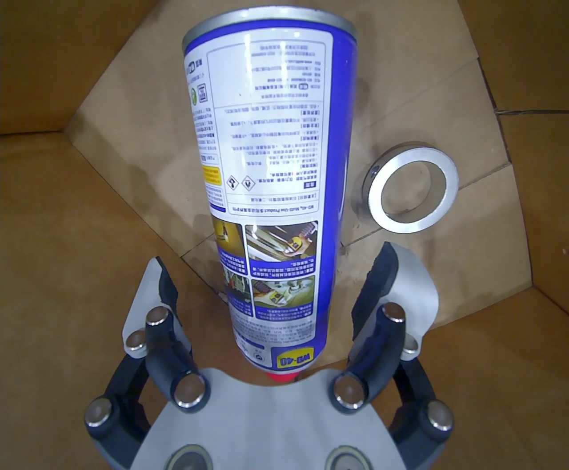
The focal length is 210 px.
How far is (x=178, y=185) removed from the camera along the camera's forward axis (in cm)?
14.8

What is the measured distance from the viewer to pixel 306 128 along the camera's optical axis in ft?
0.22

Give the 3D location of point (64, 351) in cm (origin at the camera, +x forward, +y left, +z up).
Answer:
(8.7, 9.2, -4.9)

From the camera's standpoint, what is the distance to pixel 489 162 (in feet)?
0.39

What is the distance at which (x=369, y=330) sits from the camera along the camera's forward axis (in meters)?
0.07

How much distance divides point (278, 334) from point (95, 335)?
8.8 cm

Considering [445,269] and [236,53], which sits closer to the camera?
[236,53]

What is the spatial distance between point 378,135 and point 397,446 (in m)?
0.14

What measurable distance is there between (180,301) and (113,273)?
0.160 feet

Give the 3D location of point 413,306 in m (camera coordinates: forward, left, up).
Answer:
(0.079, -0.051, -0.027)

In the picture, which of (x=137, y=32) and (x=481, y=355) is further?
(x=481, y=355)

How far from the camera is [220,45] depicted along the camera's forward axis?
0.179 feet

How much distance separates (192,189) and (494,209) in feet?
0.67

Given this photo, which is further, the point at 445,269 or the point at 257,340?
the point at 445,269

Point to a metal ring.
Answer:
(411, 193)

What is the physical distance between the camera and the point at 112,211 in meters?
0.14

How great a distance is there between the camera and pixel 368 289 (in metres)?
0.09

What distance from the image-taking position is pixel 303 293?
0.09m
